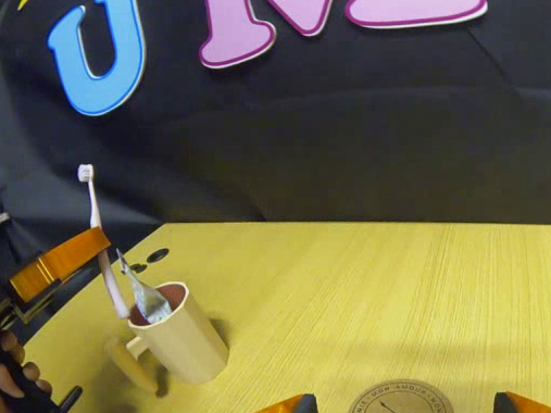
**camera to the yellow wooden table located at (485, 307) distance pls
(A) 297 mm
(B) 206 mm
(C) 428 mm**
A

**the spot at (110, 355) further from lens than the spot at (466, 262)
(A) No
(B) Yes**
A

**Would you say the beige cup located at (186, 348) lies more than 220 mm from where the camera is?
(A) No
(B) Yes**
B

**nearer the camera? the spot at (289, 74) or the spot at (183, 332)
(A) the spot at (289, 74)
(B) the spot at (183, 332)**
B

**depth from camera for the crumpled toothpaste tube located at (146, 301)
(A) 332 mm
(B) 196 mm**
A

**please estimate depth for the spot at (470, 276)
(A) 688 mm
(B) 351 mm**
B

